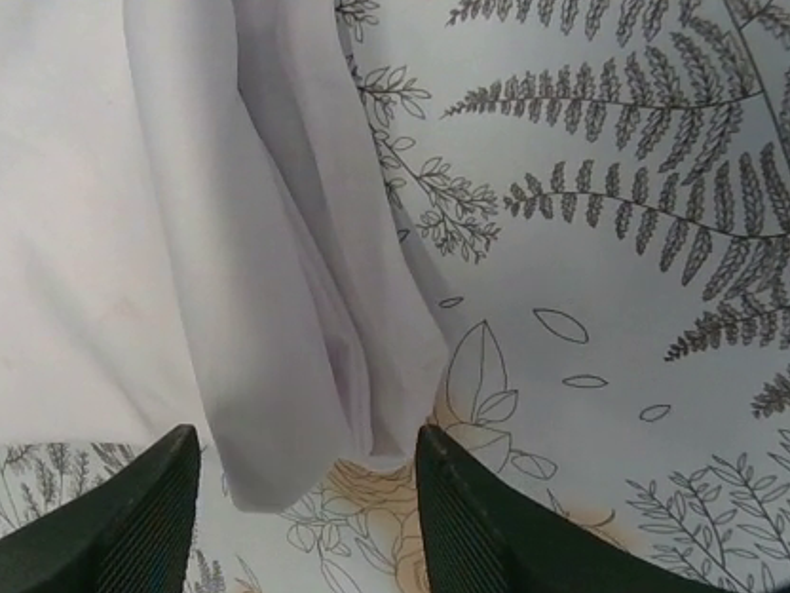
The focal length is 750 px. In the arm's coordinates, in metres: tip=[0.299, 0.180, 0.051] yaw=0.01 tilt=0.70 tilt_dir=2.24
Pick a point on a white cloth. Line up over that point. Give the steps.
White cloth: at (149, 261)
Going straight down, the gripper lands at: (335, 414)
Error right in the picture ~ -0.067 m
Error up in the picture ~ 0.022 m
Picture right, in the arm's axes = (cos(yaw), sin(yaw)) = (cos(0.01), sin(0.01)) = (1.000, 0.010)
Picture up, in the arm's axes = (-sin(yaw), cos(yaw)) = (-0.010, 1.000)
Move = error right * picture right + error up * picture up = -0.067 * (1.000, 0.010) + 0.022 * (-0.010, 1.000) = (-0.067, 0.021) m
New position = tip + move = (0.299, 0.180) + (-0.067, 0.021) = (0.232, 0.201) m
Distance to move = sqrt((-0.067)**2 + 0.021**2) = 0.070 m
Lined up before the move (within 0.02 m)? 0.070 >= 0.02, so no
